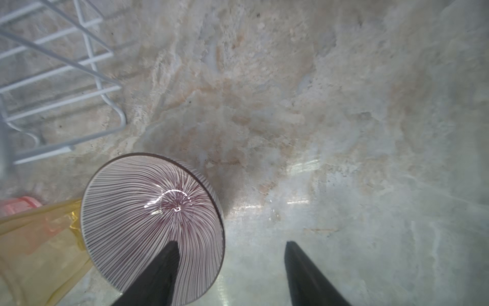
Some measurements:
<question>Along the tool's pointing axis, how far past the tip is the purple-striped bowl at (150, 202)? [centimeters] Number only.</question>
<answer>6.9</answer>
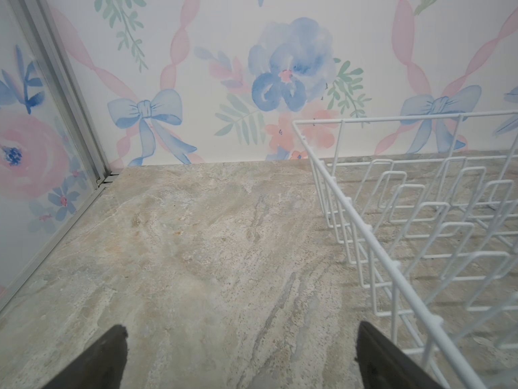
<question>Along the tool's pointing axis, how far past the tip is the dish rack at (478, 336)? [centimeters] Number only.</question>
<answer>5.7</answer>
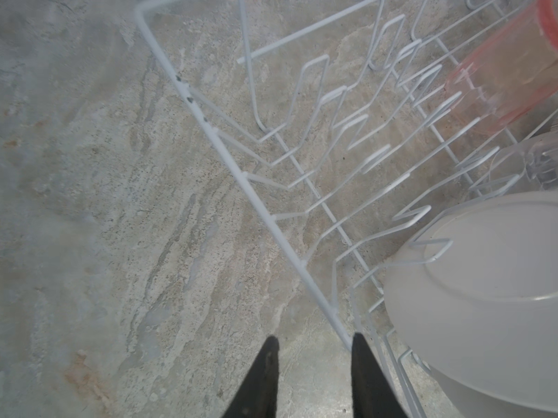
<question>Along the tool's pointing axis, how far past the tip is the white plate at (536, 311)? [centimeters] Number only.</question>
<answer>2.2</answer>
